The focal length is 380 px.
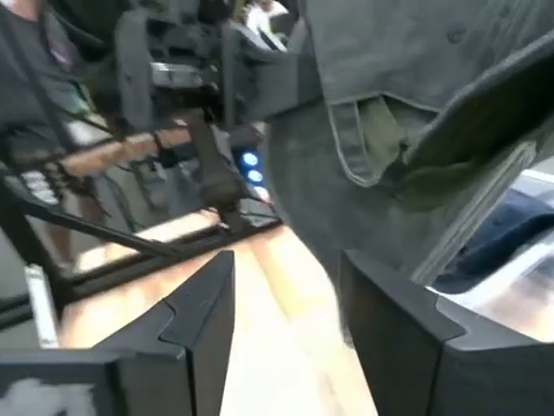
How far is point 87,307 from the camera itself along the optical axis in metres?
0.68

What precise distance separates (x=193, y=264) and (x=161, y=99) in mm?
577

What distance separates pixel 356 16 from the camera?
7.69 inches

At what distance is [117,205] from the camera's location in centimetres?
174.4

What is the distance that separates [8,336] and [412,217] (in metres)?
0.80

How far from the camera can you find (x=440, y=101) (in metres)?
0.19

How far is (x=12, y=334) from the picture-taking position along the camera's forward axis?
0.69 meters

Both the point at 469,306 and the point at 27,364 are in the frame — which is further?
the point at 469,306

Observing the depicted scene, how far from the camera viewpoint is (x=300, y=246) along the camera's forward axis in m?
0.71

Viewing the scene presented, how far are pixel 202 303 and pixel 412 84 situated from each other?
0.17 meters

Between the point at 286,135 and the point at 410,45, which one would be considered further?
the point at 286,135

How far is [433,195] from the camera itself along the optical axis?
0.17m

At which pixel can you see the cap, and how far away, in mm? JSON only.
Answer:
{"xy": [412, 94], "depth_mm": 194}

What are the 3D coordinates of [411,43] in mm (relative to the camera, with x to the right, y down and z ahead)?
(67, -82, 188)

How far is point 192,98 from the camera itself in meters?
0.21

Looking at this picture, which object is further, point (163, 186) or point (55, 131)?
point (163, 186)

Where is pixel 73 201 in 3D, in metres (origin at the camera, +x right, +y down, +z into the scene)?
(-0.954, -0.030, 1.708)

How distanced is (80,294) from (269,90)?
655 mm
